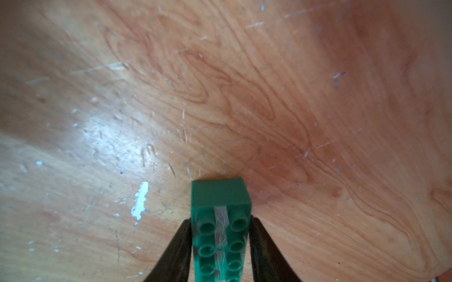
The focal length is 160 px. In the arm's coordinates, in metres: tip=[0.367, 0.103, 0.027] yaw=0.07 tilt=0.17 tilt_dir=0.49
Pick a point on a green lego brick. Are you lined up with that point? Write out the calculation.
Green lego brick: at (220, 198)
Going straight down, the gripper lands at: (222, 227)
Offset right in the image ≈ -0.001 m
Offset up in the image ≈ 0.023 m
Image right, in the arm's axes = (cos(yaw), sin(yaw)) = (cos(0.07), sin(0.07)) = (0.998, 0.070)
Image up, in the arm's axes = (-sin(yaw), cos(yaw)) = (-0.070, 0.998)
Move = offset right × image right + offset up × image up = -0.001 × (0.998, 0.070) + 0.023 × (-0.070, 0.998) = (-0.003, 0.023) m
New position = tip + move = (0.367, 0.103) + (-0.003, 0.023) = (0.364, 0.126) m
Length of the move = √((-0.003)² + 0.023²) = 0.023 m
Lined up (within 0.02 m)? 0.023 ≥ 0.02, so no
